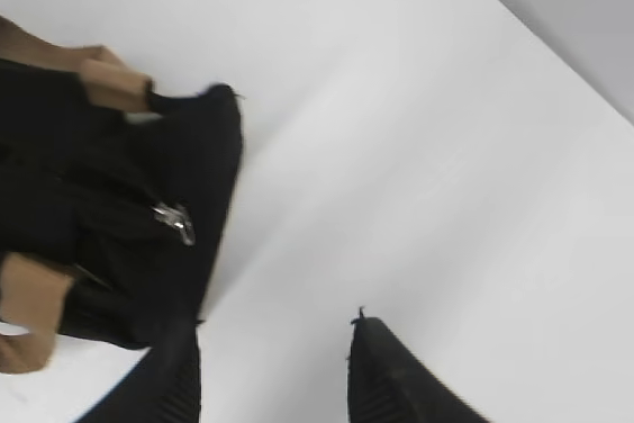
The fingertips would draw even with the zipper at (x=177, y=221) after a forward move of 212 mm.
In the photo, the zipper at (x=177, y=221) is found to the left of the gripper.
